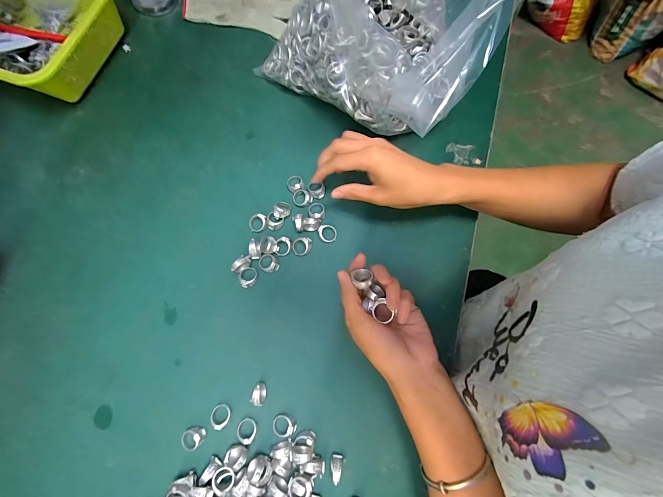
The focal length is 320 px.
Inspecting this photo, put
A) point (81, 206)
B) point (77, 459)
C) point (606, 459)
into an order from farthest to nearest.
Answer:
point (81, 206), point (77, 459), point (606, 459)

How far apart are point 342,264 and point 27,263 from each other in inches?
15.46

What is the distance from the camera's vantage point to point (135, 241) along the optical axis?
0.389 meters

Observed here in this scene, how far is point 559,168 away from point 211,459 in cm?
47.5

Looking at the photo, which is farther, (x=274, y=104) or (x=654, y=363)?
(x=274, y=104)

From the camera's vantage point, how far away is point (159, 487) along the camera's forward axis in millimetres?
321

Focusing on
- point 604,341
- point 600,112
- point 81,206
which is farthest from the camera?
point 600,112

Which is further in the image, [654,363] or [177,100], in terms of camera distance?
[177,100]

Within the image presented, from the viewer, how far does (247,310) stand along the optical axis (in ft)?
1.209

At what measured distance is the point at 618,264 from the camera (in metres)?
0.188

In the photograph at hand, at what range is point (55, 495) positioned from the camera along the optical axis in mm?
328

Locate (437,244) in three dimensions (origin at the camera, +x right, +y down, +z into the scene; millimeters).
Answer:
(126, -4, 379)

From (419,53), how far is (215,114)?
27.7cm

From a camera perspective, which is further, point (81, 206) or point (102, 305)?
point (81, 206)

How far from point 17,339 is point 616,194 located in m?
0.661

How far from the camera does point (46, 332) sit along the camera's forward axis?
36.8cm

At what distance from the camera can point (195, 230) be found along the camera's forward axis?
15.57 inches

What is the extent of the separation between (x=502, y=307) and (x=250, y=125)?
37.5cm

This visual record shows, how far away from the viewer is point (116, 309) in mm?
367

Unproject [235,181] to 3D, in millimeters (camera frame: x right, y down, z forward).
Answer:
(-125, -88, 414)

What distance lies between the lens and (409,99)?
0.359 meters

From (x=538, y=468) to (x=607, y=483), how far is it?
3.1 cm

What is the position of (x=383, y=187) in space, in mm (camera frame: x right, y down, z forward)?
(52, -61, 317)
